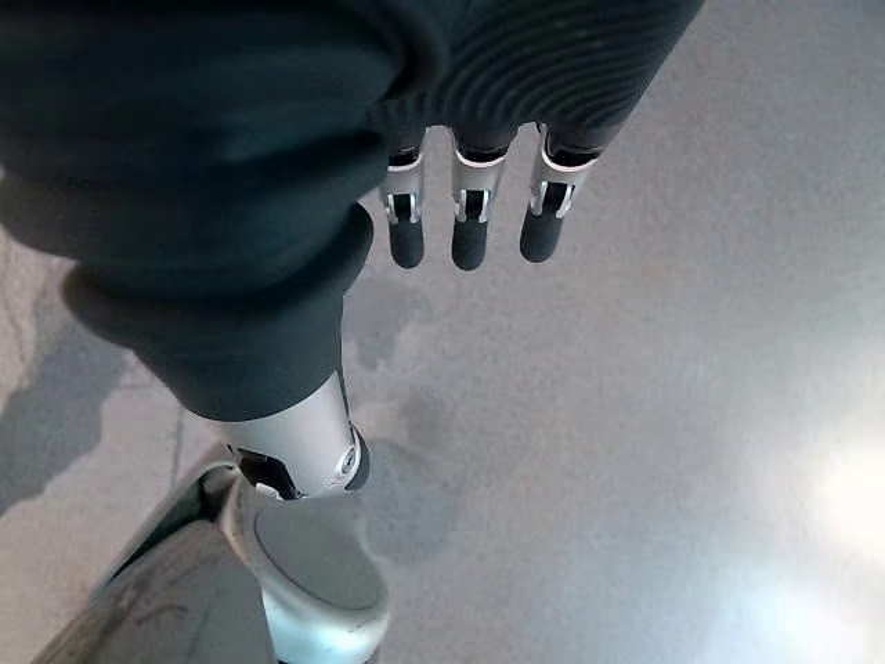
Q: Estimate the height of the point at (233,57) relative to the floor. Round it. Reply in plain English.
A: It's 46 centimeters up.
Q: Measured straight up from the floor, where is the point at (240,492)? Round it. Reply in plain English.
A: Its height is 29 centimeters.
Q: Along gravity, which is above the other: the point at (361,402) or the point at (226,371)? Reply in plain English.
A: It's the point at (226,371).
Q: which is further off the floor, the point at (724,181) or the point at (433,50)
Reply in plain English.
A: It's the point at (433,50).
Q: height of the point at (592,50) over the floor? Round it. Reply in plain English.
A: It's 44 centimeters up.
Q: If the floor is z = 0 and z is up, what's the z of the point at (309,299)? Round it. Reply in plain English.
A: Its height is 43 centimeters.
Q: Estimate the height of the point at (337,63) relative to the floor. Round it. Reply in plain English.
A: Its height is 45 centimeters.
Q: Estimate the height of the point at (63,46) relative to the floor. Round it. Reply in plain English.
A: Its height is 46 centimeters.
